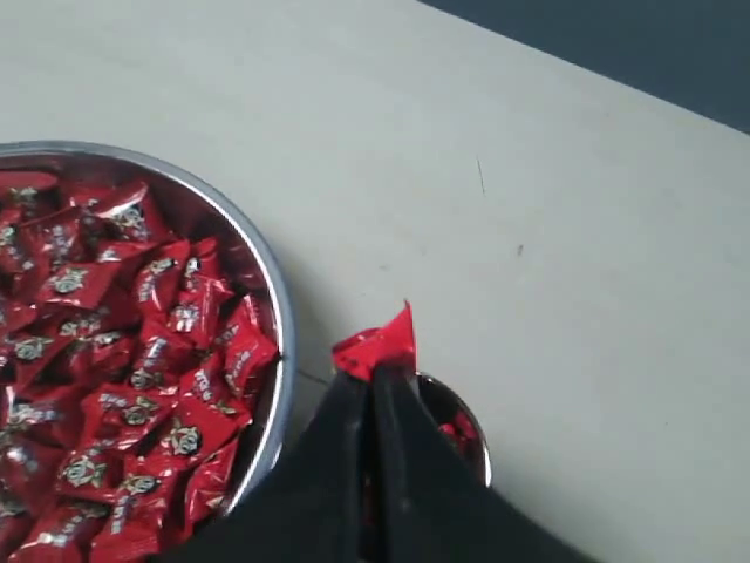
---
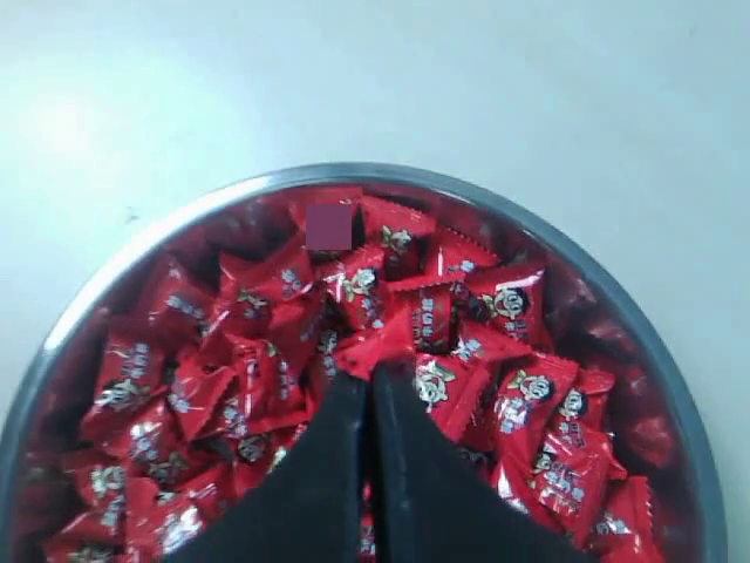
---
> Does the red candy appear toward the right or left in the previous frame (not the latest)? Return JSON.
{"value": "left"}
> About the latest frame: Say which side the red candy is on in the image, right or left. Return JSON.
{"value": "right"}
